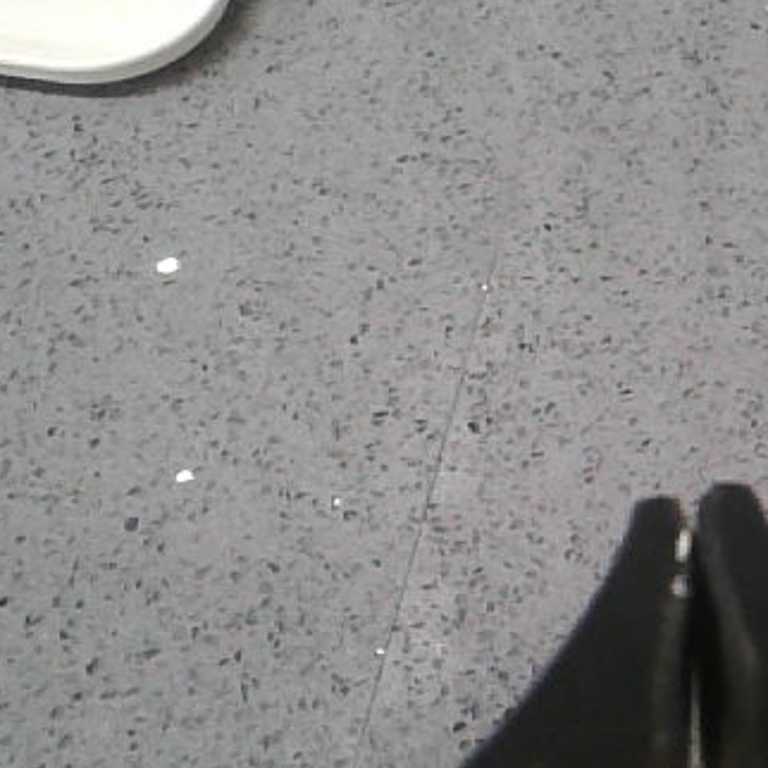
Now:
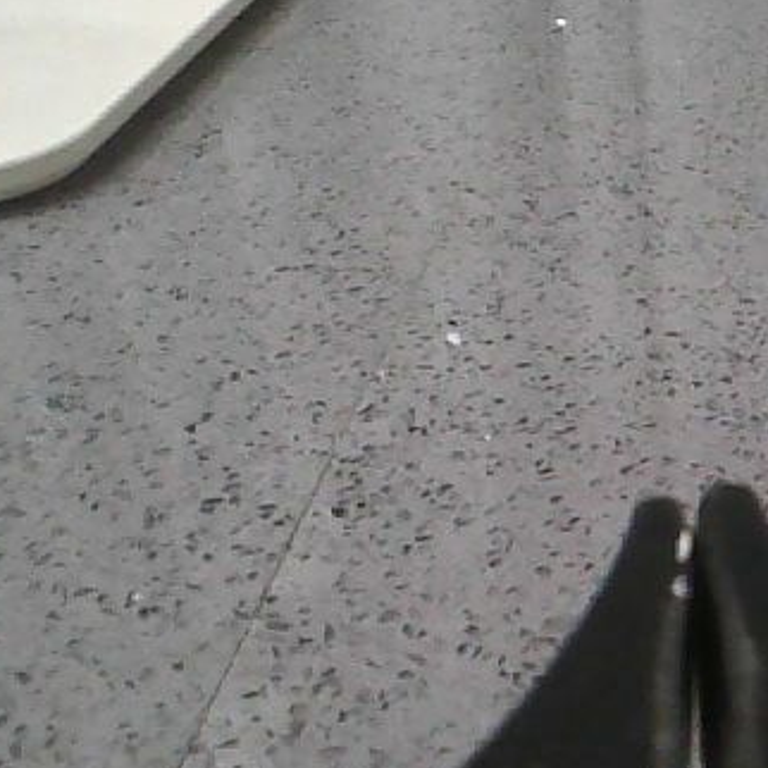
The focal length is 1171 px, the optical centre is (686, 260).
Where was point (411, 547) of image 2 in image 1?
[528, 462]
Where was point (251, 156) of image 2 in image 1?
[358, 4]
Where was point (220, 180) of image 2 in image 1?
[335, 38]
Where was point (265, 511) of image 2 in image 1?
[420, 425]
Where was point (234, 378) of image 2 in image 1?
[380, 286]
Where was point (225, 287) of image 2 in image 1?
[358, 181]
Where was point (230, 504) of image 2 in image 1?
[393, 417]
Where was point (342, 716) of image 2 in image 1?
[490, 607]
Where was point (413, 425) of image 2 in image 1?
[523, 342]
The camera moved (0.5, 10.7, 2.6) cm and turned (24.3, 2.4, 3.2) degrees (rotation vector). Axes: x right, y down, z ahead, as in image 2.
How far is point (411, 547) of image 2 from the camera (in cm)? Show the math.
Match in image 1: (528, 462)
Lens distortion: small
With the camera's turn undone = (528, 462) rotated by (-24.3, -2.4, -3.2) degrees = (471, 1069)
Shift in y = 1069 - 547 = 522 px
Pixels from centre = 1069 - 260 = 809 px
Depth = (focal length × move down - pixels from centre × move ahead) / shift = (1171 × 10.7 - 809 × 2.6) / 522 = (12529.7 - 2103.4) / 522 = 10426.3 / 522 = 20.0 cm
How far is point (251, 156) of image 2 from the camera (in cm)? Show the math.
Match in image 1: (358, 4)
Lens distortion: small
With the camera's turn undone = (358, 4) rotated by (-24.3, -2.4, -3.2) degrees = (303, 529)
Shift in y = 529 - 156 = 373 px
Pixels from centre = 529 - 260 = 269 px
Depth = (focal length × move down - pixels from centre × move ahead) / shift = (1171 × 10.7 - 269 × 2.6) / 373 = (12529.7 - 699.4) / 373 = 11830.3 / 373 = 31.7 cm
